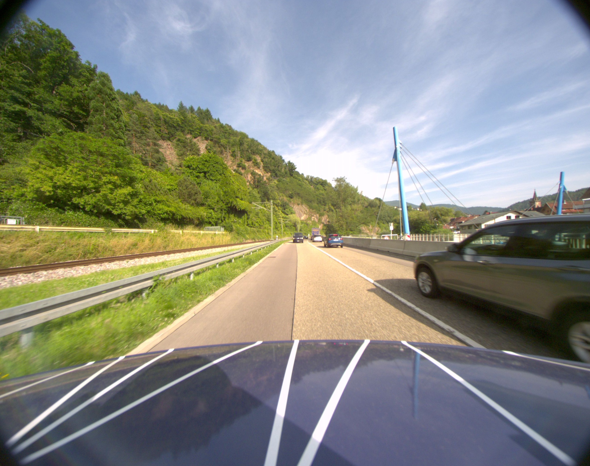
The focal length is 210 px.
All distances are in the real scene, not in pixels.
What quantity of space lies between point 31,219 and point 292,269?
19.6 meters

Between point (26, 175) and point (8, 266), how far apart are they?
32.0 feet

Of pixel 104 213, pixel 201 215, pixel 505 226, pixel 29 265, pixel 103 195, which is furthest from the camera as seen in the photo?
pixel 505 226

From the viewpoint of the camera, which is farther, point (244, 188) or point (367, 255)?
point (244, 188)

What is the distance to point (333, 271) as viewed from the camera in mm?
9328

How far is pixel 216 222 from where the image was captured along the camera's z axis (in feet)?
126

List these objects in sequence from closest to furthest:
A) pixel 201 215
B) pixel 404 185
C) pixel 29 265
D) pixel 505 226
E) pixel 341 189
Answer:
pixel 29 265 < pixel 404 185 < pixel 201 215 < pixel 341 189 < pixel 505 226

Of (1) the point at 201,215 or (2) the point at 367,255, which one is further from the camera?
(1) the point at 201,215

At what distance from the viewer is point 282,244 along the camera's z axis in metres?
31.7

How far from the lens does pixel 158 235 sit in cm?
2064

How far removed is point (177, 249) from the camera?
2165cm

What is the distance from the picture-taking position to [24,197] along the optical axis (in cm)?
1543

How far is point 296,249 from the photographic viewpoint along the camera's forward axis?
22.1 m

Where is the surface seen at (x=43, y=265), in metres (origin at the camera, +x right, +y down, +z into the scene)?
(-13.50, 1.73, 11.33)

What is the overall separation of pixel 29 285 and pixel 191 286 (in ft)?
22.0

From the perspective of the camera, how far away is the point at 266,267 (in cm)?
1058

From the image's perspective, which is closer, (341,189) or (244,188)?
(341,189)

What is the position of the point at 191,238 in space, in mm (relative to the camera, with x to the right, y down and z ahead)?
(-12171, 678, 24674)

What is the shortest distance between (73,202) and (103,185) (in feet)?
9.08

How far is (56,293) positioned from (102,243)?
39.4 ft

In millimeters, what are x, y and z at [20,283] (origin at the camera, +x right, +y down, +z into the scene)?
(-9832, 1801, 7568)

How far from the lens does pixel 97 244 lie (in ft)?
47.6

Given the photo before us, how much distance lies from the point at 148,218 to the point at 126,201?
4343 mm
